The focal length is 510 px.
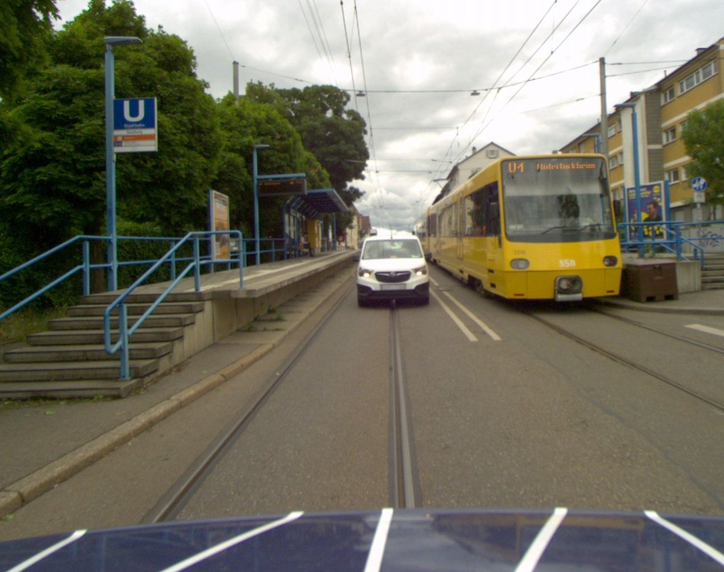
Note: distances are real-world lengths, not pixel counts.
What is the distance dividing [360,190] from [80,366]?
4434 cm

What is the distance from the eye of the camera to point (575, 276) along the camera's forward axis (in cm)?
1015

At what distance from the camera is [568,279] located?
1013 centimetres

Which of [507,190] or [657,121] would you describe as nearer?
[507,190]

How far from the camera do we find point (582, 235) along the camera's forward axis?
34.0ft

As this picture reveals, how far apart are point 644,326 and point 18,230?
13.1 metres

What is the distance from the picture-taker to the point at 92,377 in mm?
6043

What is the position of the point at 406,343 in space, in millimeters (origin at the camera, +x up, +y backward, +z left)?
(-946, -8660, -775)

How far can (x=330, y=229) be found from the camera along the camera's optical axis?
39.6m

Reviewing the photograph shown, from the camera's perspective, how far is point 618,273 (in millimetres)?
10278

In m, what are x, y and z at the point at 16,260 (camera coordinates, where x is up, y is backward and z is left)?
(0.56, -10.95, 7.06)

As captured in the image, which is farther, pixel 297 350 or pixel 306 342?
pixel 306 342

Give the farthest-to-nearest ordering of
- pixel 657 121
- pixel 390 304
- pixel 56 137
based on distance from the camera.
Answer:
pixel 657 121
pixel 390 304
pixel 56 137

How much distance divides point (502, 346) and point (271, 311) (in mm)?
5754

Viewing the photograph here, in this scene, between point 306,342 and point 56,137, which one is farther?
point 56,137

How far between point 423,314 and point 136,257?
28.6 ft

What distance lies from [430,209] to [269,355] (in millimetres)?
22884

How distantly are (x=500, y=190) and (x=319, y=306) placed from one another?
5.54 metres

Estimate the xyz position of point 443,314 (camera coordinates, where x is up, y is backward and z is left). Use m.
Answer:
(-0.62, -11.60, -1.87)

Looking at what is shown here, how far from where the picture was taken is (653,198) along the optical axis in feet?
50.6

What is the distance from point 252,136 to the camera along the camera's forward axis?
18383 mm

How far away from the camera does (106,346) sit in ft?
21.5

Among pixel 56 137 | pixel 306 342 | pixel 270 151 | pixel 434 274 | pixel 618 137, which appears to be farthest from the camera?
pixel 618 137
